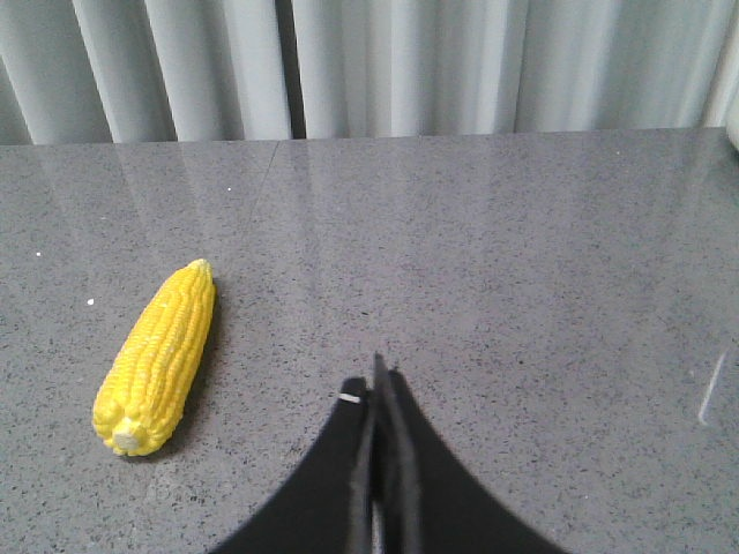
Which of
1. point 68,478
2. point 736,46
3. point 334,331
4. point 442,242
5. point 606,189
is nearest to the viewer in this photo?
point 68,478

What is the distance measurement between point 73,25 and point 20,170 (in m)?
0.187

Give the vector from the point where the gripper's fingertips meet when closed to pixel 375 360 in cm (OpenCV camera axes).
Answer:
(0.4, 3.8, 29.3)

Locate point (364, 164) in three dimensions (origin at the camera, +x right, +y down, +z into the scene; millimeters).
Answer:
(-2, -119, 683)

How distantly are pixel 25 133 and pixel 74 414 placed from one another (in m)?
0.545

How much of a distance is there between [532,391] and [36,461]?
31.9 cm

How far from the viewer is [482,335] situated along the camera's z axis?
0.431 meters

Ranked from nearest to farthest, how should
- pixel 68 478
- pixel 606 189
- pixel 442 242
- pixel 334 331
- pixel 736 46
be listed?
pixel 68 478 < pixel 334 331 < pixel 442 242 < pixel 606 189 < pixel 736 46

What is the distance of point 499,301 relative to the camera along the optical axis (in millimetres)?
463

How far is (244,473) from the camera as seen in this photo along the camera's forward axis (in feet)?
1.118

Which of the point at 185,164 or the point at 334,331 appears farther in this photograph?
the point at 185,164

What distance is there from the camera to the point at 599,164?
0.659 meters

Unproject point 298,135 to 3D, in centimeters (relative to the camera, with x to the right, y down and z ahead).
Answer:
(-9.1, -17.3, 77.0)

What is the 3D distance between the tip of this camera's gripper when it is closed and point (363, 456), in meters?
0.034

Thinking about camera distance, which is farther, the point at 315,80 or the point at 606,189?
the point at 315,80

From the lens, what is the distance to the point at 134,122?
2.490ft

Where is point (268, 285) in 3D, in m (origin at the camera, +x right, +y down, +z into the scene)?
(-0.085, 0.019, 0.492)

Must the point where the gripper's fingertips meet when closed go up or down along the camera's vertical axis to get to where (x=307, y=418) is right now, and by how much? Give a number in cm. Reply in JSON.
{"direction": "down", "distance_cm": 6.9}

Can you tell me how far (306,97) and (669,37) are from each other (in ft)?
1.485

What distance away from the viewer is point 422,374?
1.313 feet

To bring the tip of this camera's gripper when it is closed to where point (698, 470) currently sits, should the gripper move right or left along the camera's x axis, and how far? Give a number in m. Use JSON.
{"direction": "right", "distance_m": 0.189}

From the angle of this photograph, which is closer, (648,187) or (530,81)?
(648,187)

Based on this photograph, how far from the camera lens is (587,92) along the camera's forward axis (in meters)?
0.731

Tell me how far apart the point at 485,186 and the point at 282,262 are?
0.816 ft

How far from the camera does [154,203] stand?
619mm

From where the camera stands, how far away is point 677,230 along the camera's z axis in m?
0.541

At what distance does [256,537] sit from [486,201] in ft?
1.843
